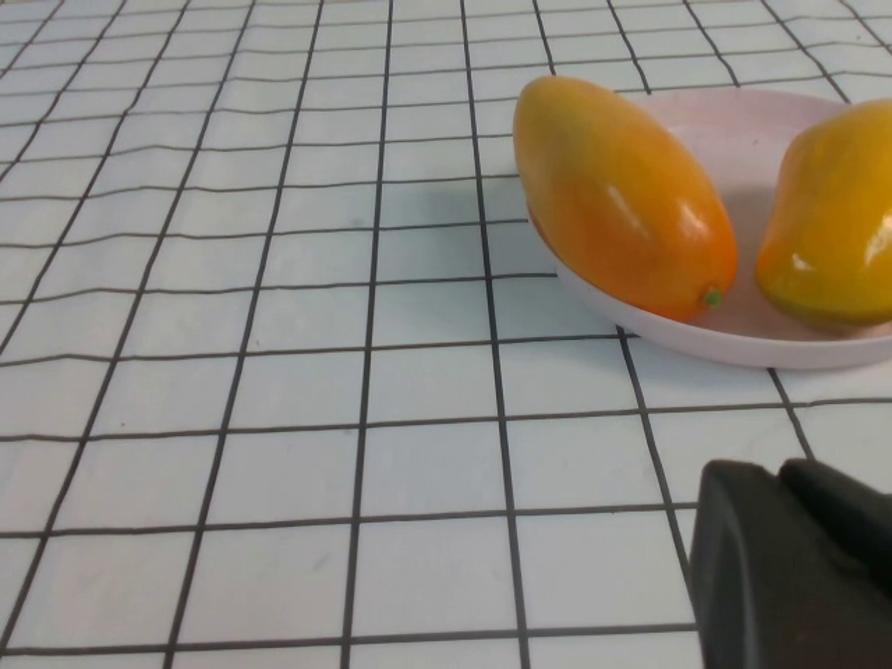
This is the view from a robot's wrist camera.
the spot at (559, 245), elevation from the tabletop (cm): 2.7
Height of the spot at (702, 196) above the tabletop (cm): 5.0
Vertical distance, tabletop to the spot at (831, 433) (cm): 0.0
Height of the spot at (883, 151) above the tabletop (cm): 5.8
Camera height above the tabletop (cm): 21.4
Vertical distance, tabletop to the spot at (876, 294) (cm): 3.2
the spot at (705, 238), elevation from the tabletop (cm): 4.4
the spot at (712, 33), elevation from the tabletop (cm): 0.0
